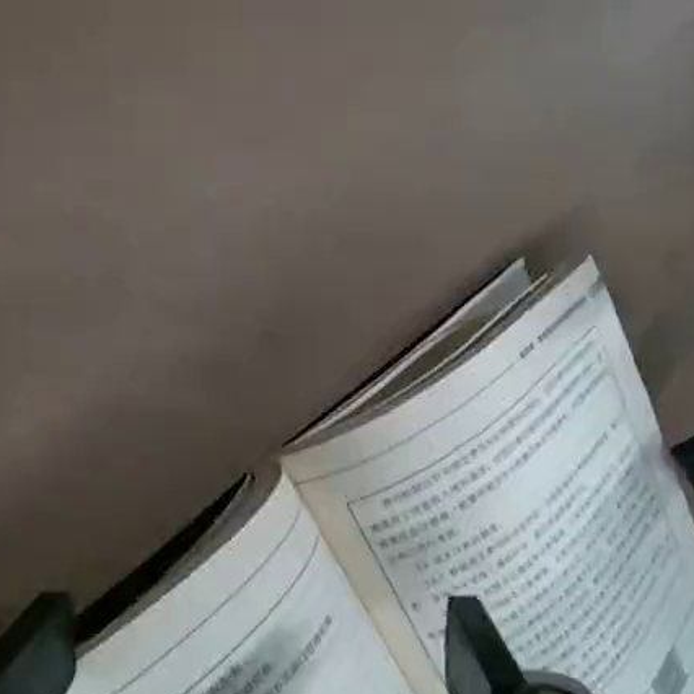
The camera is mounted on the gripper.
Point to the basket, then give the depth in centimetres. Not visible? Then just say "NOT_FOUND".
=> NOT_FOUND
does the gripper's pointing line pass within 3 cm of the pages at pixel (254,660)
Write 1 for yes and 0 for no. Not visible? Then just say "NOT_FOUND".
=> 1
